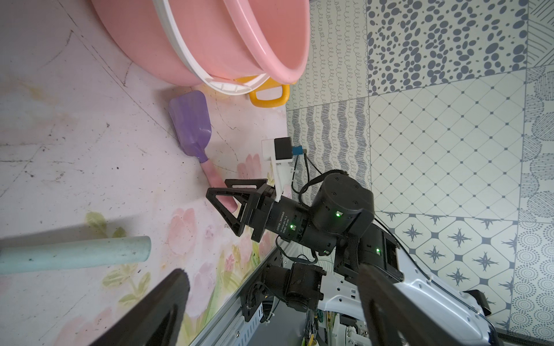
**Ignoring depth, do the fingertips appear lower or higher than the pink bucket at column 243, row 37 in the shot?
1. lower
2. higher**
1

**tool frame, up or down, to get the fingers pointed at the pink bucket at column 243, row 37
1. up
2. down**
1

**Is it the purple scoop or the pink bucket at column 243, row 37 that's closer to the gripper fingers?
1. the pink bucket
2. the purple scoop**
1

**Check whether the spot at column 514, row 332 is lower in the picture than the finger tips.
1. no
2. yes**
2

